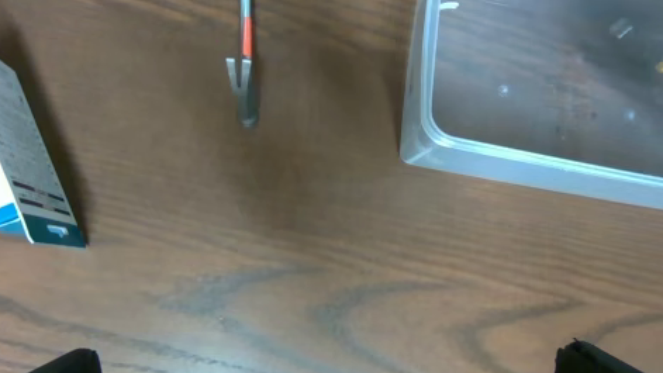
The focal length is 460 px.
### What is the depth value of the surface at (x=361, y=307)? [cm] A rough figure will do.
About 34 cm.

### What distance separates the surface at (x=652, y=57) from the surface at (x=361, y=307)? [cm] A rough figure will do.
About 35 cm.

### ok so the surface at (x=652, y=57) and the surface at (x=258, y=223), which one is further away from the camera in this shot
The surface at (x=652, y=57).

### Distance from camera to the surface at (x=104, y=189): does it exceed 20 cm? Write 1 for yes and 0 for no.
1

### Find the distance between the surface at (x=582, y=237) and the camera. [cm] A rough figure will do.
About 38 cm.

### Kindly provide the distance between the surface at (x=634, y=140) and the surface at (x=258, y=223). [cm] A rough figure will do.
About 33 cm.

